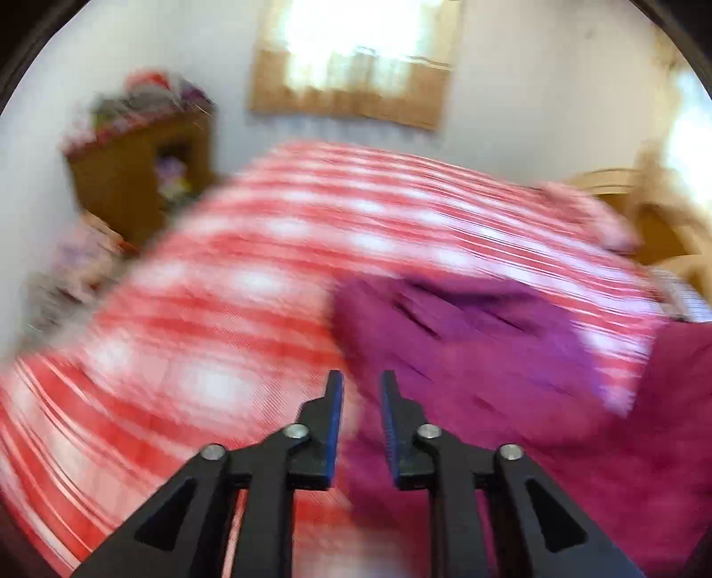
> Would you say the spot at pixel <119, 319> sits under 12 centimeters away from the camera?
no
> Could you check if the spot at pixel <351, 100> is closer to the camera than 300 centimeters?
yes
> i need the depth for the spot at pixel <210, 96>
around 153.6 centimeters
> Say the depth of the spot at pixel <257, 114>.
around 171.0 centimeters
> how far away is the spot at pixel <358, 396> from the camera in this shot
around 26.6 centimeters
